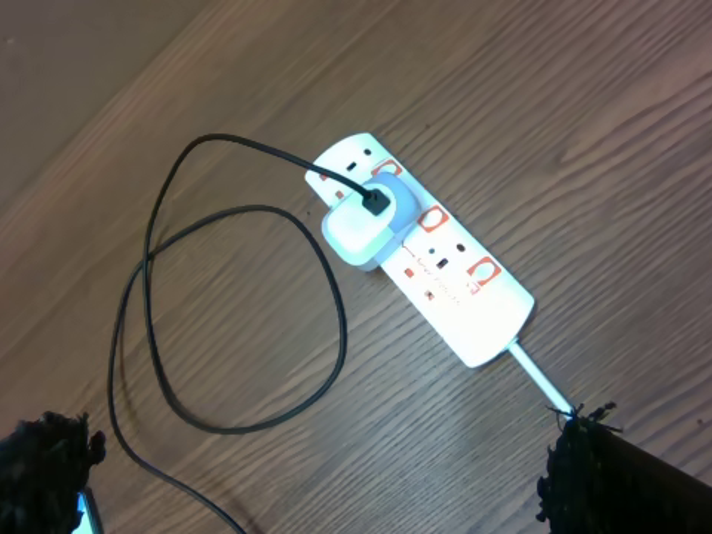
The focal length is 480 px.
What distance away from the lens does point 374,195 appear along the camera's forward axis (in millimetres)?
322

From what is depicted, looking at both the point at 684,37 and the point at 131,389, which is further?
the point at 131,389

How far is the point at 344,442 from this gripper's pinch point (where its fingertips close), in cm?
29.6

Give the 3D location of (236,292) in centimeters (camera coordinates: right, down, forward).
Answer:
(-10.7, 2.3, 42.6)

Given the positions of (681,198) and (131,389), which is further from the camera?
(131,389)

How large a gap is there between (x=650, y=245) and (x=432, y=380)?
0.18 metres

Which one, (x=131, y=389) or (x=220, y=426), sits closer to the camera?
(x=220, y=426)

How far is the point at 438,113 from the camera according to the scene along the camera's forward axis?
0.41 metres

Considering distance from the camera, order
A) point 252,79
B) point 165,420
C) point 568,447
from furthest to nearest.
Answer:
1. point 252,79
2. point 165,420
3. point 568,447

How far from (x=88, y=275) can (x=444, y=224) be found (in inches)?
14.31

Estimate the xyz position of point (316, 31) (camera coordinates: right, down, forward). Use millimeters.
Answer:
(-38, -226, 458)

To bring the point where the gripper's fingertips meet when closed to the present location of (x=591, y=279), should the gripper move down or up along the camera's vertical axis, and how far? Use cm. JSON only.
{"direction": "up", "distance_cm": 2.6}

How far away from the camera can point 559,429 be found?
0.33 m

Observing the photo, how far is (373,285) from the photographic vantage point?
0.39 metres

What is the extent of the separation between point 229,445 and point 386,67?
35.5cm

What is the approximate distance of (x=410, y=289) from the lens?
1.171ft

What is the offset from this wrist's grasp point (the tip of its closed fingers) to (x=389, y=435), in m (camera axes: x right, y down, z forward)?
(0.031, 0.092, 0.270)

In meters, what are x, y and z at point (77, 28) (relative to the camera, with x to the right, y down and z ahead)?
(-0.271, -0.232, 0.447)

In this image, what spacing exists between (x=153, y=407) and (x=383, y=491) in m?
0.22

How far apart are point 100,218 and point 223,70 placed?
20.2 centimetres

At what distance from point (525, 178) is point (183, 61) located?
1.217 ft

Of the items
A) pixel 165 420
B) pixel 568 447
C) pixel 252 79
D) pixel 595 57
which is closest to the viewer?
pixel 568 447

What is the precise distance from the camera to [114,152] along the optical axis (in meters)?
0.50

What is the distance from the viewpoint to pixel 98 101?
1.687ft

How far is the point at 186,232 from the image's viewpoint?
0.45 m

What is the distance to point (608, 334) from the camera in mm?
337

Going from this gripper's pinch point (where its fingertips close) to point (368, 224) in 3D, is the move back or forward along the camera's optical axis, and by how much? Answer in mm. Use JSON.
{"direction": "forward", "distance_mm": 246}
